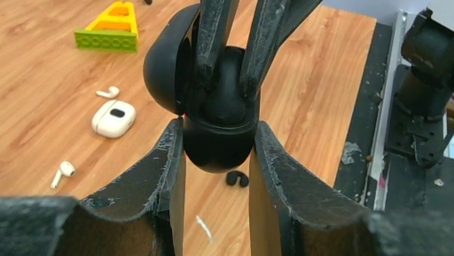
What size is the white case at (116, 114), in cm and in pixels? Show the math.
Real size ≈ 5.1 cm
Edge pixels: (101, 135), (125, 102)
Size in the image = √((125 − 101)² + (135 − 102)²) = 41 px
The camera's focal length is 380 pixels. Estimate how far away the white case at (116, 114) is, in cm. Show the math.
Depth = focal length × real size ÷ size in the image = 380 × 5.1 ÷ 41 = 47.3 cm
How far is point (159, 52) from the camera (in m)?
0.116
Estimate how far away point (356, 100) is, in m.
0.572
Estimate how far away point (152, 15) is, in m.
0.707
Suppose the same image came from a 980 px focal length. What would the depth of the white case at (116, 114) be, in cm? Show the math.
Depth = focal length × real size ÷ size in the image = 980 × 5.1 ÷ 41 = 121.9 cm
